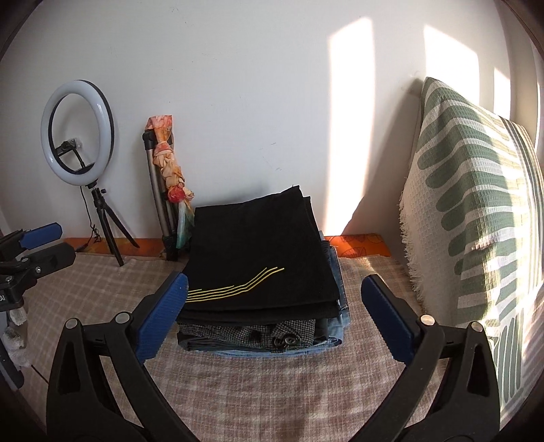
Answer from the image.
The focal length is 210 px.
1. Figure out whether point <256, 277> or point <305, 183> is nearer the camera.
Point <256, 277>
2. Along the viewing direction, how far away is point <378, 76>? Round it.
0.32 m
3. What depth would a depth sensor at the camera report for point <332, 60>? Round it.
0.31 m
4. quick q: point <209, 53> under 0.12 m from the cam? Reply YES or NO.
NO
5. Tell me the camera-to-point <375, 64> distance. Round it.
0.30 m
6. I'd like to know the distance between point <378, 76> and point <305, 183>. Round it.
0.29 m
